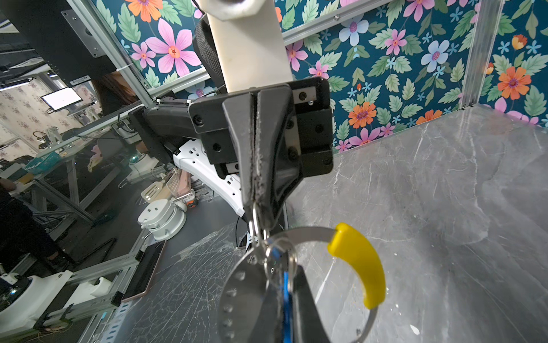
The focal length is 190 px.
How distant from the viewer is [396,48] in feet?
1.996

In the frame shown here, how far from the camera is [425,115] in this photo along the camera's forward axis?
2.439 ft

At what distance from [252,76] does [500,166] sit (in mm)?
636

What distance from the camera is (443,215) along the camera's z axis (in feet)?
1.407

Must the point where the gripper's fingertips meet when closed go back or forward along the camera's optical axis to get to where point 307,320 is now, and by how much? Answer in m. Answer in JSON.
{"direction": "back", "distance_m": 0.030}

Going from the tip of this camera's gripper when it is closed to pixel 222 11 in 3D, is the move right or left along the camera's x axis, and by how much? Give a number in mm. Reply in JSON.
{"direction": "left", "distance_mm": 35}

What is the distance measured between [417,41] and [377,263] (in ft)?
2.423

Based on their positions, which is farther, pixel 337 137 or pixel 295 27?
pixel 337 137

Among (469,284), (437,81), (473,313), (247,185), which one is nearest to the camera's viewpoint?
(247,185)

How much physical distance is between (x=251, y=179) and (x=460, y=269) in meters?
0.456

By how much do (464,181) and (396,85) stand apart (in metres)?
0.364

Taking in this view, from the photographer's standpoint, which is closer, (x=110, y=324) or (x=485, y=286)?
(x=485, y=286)

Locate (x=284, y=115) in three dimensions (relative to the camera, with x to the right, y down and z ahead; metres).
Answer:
(-0.001, -0.028, 0.115)

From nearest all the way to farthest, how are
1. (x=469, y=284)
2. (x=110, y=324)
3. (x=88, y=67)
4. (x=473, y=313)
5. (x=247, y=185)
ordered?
1. (x=247, y=185)
2. (x=473, y=313)
3. (x=469, y=284)
4. (x=110, y=324)
5. (x=88, y=67)

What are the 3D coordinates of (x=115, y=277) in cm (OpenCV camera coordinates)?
(-54.6, 33.2, 60.8)

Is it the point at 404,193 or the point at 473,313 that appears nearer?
the point at 473,313

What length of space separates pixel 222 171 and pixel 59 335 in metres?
0.807

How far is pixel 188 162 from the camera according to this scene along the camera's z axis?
41.2 centimetres

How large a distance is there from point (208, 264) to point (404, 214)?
522 mm

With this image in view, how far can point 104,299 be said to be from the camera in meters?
0.541

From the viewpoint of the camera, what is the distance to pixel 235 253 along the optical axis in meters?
0.531

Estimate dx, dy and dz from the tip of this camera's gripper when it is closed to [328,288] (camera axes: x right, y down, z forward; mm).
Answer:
(86, 188, 306)

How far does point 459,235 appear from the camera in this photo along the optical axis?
1.279 feet

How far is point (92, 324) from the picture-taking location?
518 millimetres

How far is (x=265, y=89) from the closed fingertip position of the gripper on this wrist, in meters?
0.102

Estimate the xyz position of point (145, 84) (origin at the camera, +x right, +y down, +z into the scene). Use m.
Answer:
(-0.419, -0.223, 0.566)

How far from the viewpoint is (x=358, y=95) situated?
67.9 cm
